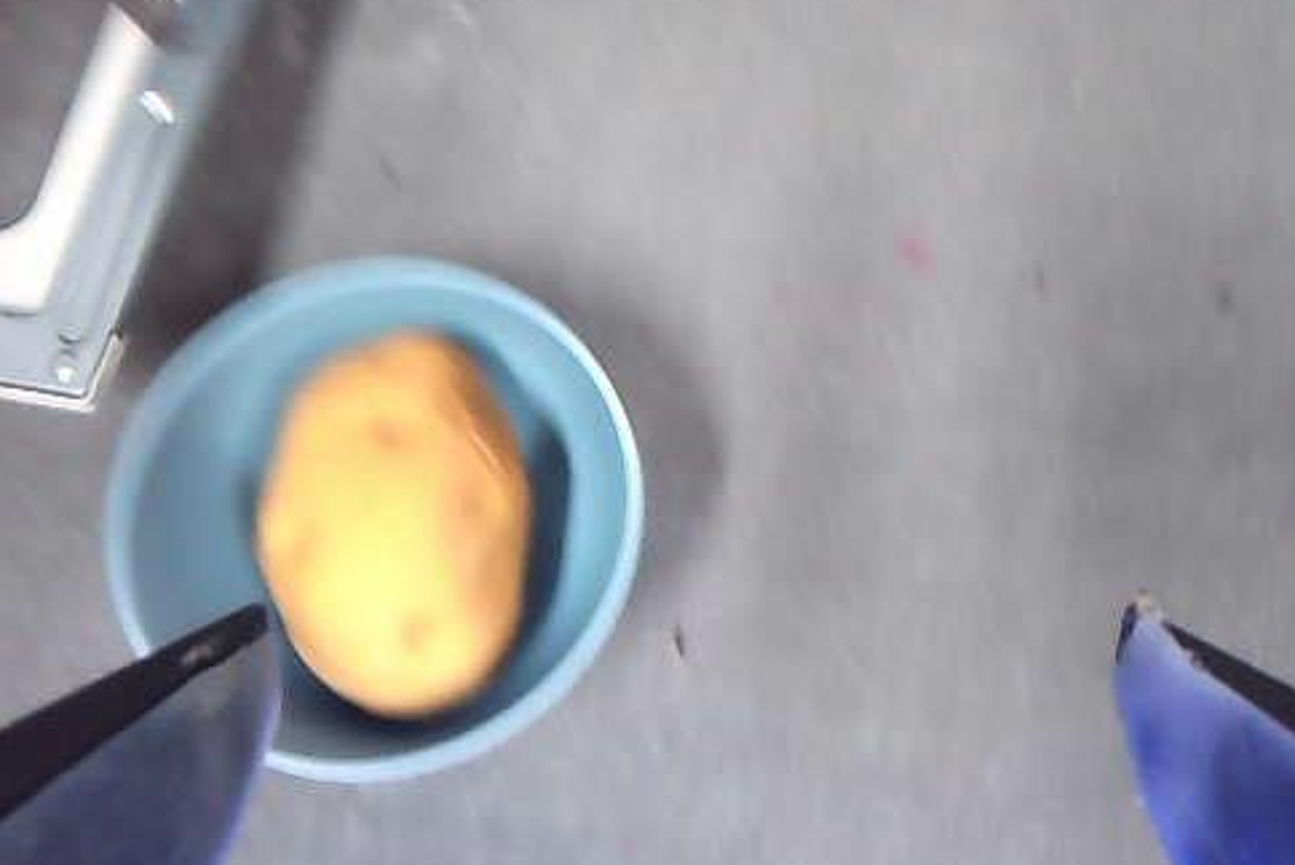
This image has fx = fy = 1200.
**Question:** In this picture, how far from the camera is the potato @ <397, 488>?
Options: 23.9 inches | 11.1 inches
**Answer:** 11.1 inches

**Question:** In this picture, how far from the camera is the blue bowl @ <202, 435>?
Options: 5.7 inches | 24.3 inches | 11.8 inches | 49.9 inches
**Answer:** 11.8 inches

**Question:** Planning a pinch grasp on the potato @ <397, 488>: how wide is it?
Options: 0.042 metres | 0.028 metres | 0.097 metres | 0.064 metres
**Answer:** 0.064 metres

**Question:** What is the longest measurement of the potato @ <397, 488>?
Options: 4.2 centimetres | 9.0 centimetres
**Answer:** 9.0 centimetres

